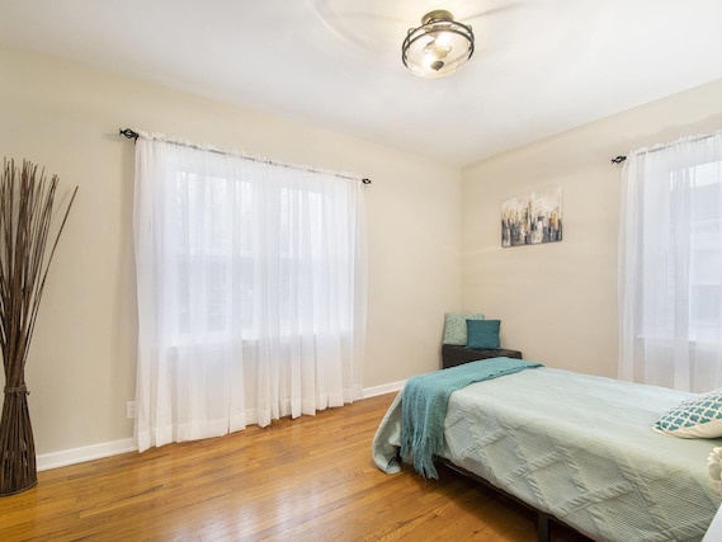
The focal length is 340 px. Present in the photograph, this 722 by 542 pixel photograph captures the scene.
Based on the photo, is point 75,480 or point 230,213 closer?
point 75,480

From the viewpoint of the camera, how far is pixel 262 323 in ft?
9.38

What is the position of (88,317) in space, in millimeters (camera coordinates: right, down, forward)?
(-1859, 321, 2301)

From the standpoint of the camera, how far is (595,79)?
2.45 meters

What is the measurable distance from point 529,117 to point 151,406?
393 cm

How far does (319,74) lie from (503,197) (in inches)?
98.9

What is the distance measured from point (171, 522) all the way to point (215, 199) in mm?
2087

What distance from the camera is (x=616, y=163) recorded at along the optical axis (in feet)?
9.71

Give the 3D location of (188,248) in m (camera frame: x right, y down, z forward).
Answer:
(-1.31, -0.17, 2.56)

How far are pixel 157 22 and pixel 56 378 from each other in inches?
91.2

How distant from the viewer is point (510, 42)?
6.76ft

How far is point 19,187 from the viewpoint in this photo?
6.94 feet

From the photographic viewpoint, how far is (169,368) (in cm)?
249

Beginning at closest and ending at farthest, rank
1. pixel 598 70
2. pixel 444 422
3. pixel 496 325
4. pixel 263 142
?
pixel 444 422, pixel 598 70, pixel 263 142, pixel 496 325

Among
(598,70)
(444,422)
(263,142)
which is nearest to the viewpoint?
(444,422)

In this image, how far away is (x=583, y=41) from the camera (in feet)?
6.73

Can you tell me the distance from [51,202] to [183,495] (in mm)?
1945

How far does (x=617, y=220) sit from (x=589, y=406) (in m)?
2.03

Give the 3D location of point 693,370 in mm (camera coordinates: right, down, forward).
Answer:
(2475, 738, 2470)

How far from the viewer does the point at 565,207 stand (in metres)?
3.33

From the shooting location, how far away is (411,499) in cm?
186

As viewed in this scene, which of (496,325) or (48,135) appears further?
(496,325)
